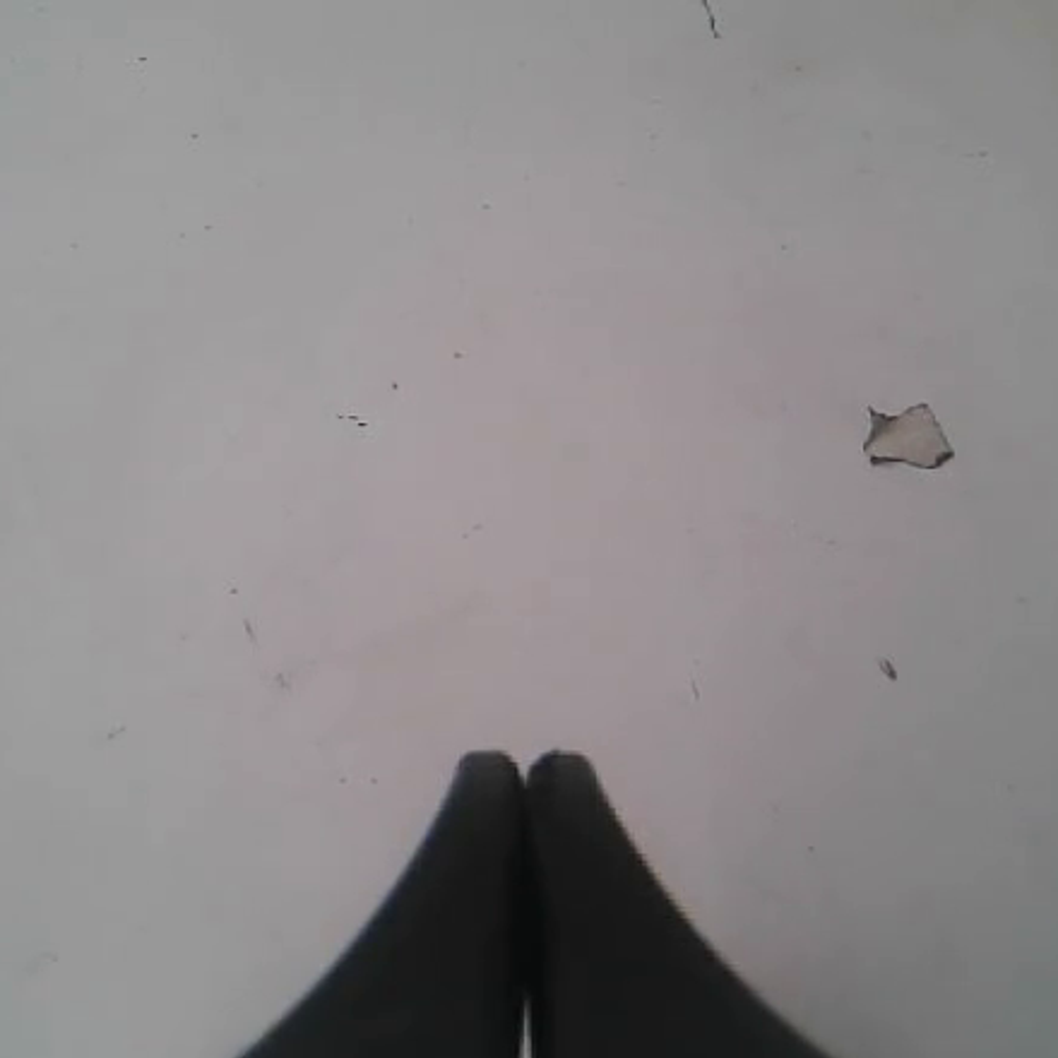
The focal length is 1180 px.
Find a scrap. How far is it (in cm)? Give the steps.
Location: (907, 438)
Endpoints: (866, 436), (946, 436)
Size in the image = 946 - 866 = 80 px
True size ≈ 1.9 cm
Distance from the camera = focal length × true size / size in the image = 1180 × 1.9 / 80 = 28.0 cm
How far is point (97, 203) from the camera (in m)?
0.38
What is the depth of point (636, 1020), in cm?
7.2
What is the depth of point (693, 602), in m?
0.27
